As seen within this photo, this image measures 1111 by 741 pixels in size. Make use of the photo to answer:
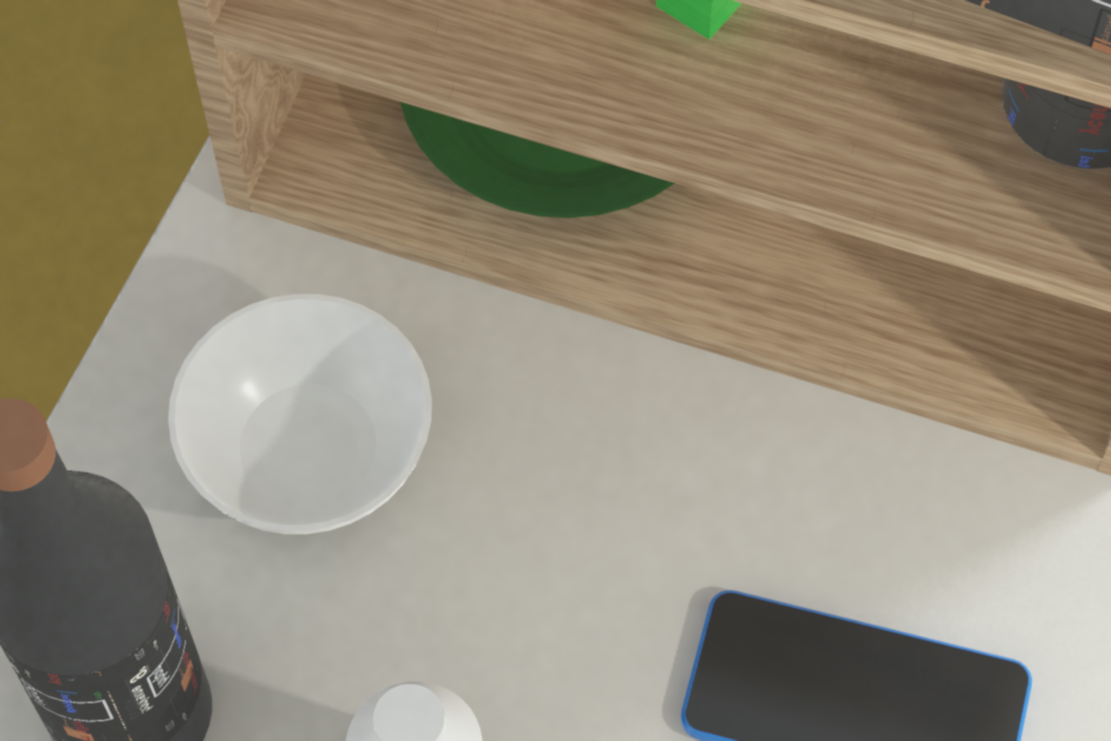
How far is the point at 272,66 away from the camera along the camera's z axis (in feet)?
4.341

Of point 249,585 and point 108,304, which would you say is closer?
point 249,585

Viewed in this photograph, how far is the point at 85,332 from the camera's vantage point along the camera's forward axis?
2.088 m

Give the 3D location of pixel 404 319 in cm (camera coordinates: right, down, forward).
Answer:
(-7.5, -2.5, 133.5)

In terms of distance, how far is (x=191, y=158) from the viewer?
7.082ft

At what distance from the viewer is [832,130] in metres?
1.188

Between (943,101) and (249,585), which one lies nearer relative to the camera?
(943,101)

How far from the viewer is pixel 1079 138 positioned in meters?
1.152

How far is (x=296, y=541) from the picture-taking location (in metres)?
1.281

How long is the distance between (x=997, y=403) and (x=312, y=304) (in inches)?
13.23

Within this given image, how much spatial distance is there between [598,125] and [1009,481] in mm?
278

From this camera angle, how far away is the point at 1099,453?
1283mm

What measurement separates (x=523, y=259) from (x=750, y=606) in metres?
0.213

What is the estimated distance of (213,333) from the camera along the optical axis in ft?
4.205

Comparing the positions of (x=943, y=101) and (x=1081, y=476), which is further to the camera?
(x=1081, y=476)

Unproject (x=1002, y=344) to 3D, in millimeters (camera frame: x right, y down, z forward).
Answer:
(220, -13, 1310)

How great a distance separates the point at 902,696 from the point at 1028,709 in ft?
0.196
